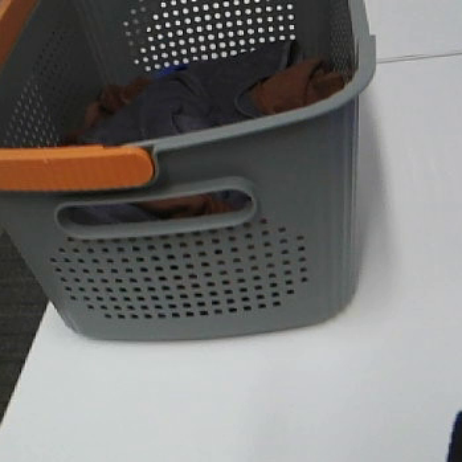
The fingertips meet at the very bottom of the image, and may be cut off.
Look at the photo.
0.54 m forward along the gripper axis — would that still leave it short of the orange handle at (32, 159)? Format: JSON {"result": false}
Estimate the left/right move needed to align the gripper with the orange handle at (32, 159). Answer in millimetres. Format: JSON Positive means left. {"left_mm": 80}
